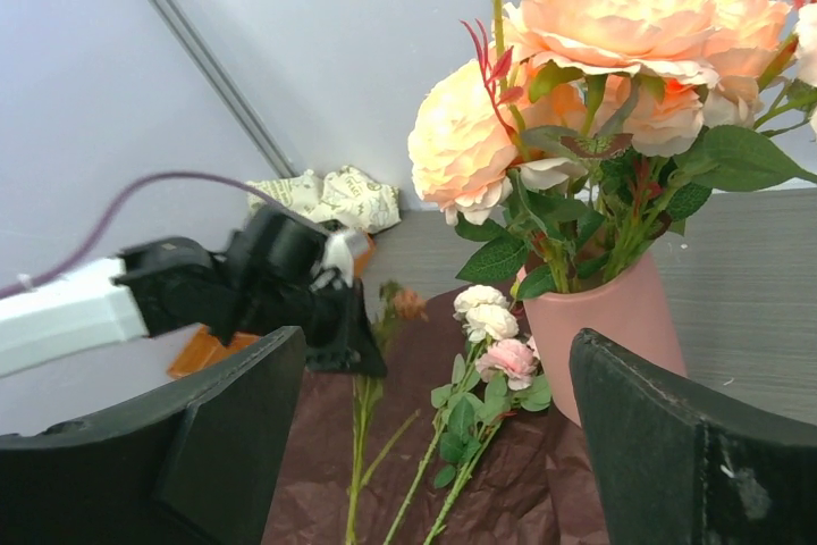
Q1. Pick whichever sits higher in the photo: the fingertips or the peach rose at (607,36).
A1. The peach rose at (607,36).

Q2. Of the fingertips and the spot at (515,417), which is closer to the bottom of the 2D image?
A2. The spot at (515,417).

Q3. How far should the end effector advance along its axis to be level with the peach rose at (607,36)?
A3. 0.064 metres.

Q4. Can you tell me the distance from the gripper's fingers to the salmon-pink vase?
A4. 0.195 metres.

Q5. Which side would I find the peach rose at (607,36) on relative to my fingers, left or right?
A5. Right.

